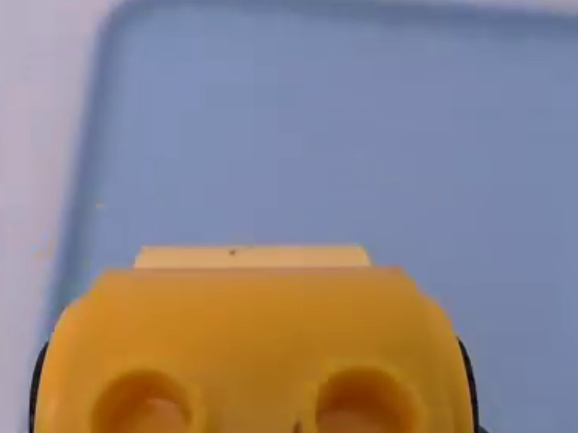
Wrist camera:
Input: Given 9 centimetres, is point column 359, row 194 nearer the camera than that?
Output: no
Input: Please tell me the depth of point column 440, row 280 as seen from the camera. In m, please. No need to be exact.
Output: about 0.21 metres
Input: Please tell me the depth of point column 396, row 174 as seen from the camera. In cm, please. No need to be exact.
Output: about 22 centimetres
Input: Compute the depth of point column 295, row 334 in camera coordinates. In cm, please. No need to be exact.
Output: about 7 centimetres
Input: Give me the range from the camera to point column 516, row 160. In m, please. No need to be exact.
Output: about 0.23 metres
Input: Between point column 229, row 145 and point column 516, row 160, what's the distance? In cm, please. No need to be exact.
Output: about 11 centimetres
